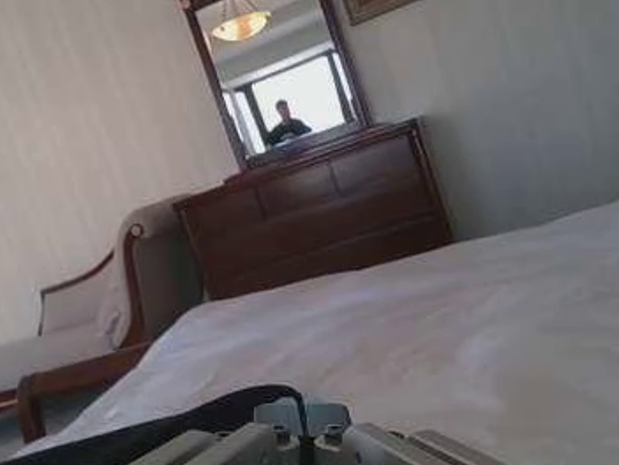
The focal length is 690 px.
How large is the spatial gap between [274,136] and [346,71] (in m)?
0.474

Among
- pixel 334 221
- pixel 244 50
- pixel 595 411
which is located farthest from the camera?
pixel 244 50

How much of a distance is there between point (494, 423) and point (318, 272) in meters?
2.446

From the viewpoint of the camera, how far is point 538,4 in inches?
123.67

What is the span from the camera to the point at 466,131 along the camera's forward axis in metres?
3.305

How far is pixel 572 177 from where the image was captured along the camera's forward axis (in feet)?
10.651

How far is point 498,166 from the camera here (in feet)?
10.847

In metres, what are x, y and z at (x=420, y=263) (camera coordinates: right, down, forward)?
(0.215, 0.061, 1.369)

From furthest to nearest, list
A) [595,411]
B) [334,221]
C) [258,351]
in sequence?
[334,221] → [258,351] → [595,411]

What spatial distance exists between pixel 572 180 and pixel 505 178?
29.3cm

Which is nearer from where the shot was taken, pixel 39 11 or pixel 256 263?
pixel 256 263

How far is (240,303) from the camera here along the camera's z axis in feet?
4.891

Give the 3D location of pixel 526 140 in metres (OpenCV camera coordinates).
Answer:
(0.992, -0.424, 3.259)

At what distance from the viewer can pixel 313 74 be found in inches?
132.38

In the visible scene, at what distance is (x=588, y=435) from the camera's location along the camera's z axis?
567mm

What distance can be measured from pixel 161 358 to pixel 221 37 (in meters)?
2.403

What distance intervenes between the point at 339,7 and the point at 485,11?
2.177 feet

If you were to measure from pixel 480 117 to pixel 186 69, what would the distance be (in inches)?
57.86

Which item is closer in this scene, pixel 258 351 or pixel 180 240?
pixel 258 351

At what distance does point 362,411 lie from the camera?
29.72 inches

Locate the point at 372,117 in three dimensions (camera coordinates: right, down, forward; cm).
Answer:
(30.1, -55.5, 337.6)

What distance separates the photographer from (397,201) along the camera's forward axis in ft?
9.698
